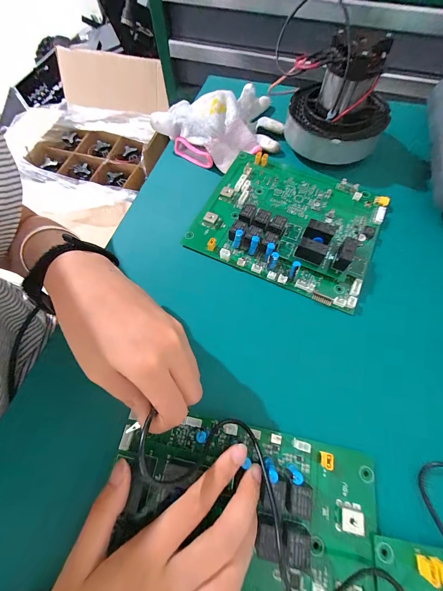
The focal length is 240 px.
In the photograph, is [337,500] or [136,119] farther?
[136,119]

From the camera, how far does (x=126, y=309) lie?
6.40 inches

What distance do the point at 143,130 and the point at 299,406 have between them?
3.743 feet

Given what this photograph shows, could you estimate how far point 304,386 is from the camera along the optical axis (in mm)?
234

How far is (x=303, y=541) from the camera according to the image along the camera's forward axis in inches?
6.49

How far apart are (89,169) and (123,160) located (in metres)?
0.13

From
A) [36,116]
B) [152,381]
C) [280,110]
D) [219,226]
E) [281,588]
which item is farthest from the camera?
[36,116]

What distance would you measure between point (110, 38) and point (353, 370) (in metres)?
2.34

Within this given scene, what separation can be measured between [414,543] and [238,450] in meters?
0.14

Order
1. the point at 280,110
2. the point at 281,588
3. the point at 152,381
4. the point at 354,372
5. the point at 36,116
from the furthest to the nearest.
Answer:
the point at 36,116
the point at 280,110
the point at 354,372
the point at 281,588
the point at 152,381

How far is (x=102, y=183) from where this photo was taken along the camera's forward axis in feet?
2.86

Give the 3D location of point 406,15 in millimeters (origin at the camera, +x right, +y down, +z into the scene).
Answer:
(272, -411, 359)

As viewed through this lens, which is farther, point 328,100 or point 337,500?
point 328,100

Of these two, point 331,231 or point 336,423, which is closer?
point 336,423

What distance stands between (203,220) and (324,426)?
24.6 cm

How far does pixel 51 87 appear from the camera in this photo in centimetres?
132.5

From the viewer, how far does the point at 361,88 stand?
0.27 metres

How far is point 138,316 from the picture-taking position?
16.2 cm

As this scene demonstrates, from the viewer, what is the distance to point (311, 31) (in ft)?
1.40

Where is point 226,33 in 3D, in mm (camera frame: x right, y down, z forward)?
(9, -495, 461)

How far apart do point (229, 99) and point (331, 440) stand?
0.42m

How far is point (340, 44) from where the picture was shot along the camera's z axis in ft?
0.87

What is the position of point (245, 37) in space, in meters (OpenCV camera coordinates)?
(0.046, -0.488, 0.463)
